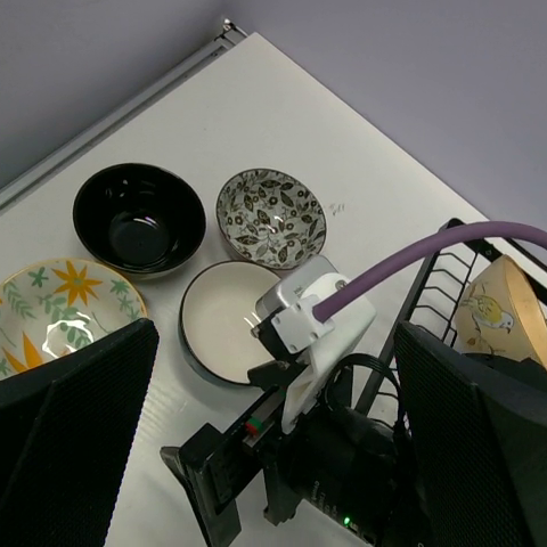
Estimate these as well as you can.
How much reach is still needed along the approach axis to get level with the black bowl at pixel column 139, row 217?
Still 24.1 centimeters.

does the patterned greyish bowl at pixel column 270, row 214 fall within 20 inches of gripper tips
Yes.

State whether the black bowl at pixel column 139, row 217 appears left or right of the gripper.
Left, judging by the image.

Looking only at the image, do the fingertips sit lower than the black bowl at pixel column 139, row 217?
Yes.

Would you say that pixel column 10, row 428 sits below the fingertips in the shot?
Yes.

